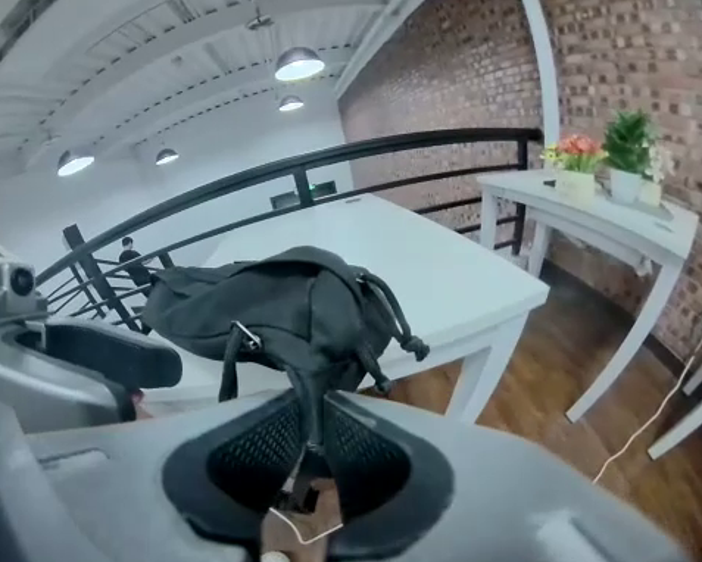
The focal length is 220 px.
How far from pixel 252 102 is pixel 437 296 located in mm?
6608

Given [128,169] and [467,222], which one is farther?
[128,169]

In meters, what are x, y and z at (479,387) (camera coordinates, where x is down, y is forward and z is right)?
(0.181, 0.344, 0.224)

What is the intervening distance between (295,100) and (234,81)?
123.9 cm

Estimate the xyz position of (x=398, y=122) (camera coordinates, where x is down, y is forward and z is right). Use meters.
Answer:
(-2.282, 2.841, 0.748)

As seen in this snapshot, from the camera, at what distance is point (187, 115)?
147.89 inches

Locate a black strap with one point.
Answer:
[309, 408]

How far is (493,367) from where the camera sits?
0.32 meters

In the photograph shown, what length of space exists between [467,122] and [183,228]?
6552mm

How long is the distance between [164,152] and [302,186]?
4.88 meters

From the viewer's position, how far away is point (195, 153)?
4465mm

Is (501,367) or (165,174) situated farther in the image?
(165,174)

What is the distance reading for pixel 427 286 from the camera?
0.995 ft

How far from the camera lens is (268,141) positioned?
5.00 m

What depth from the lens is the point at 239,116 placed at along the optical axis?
4425 mm

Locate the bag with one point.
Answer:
(270, 305)

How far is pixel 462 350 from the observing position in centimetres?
27.4

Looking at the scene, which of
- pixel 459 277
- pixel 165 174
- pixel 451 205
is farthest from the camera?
pixel 165 174

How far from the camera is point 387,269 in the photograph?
1.170ft
